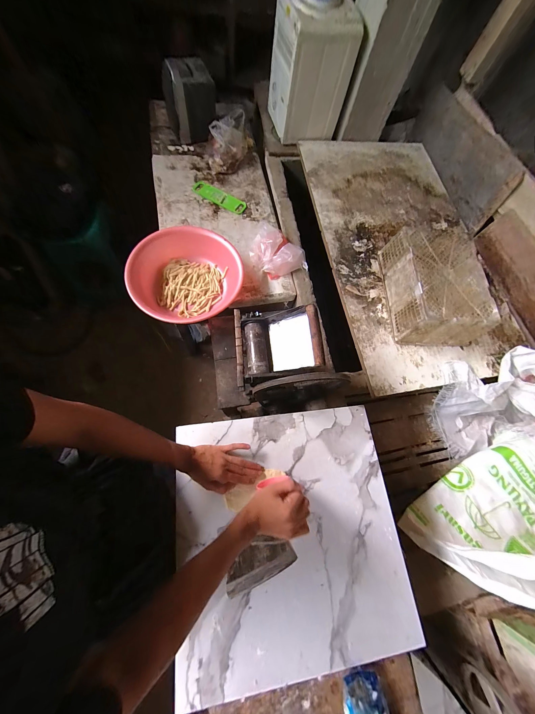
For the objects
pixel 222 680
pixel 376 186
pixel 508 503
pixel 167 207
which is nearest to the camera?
pixel 222 680

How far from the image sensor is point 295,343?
43.27 inches

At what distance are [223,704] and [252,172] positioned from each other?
185.4cm

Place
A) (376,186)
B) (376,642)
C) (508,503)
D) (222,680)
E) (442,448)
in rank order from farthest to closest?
(376,186) → (442,448) → (508,503) → (376,642) → (222,680)

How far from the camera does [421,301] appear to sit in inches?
34.26

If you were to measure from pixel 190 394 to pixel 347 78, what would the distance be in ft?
5.82

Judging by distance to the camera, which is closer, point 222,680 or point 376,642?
point 222,680

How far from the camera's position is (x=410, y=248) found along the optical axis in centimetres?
95.1

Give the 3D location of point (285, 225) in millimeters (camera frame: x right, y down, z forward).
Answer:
(87, -642, 1181)

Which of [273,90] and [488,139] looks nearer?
[488,139]

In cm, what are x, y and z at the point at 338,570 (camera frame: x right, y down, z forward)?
(15.5, 46.4, 52.6)

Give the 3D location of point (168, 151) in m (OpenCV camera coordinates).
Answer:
(-0.536, -1.107, 1.303)

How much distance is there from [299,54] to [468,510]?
1899 millimetres

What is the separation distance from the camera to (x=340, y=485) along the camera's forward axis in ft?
1.93

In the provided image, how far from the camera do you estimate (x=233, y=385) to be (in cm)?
86.5

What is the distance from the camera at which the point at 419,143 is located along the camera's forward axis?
1.47m

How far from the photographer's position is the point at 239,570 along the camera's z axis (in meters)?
0.50

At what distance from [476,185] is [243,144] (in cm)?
125.4

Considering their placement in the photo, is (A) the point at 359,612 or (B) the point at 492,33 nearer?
(A) the point at 359,612

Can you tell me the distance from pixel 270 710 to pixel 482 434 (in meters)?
1.12

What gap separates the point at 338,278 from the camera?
3.488ft

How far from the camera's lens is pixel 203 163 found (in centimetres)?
130.7

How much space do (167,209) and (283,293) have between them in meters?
0.70
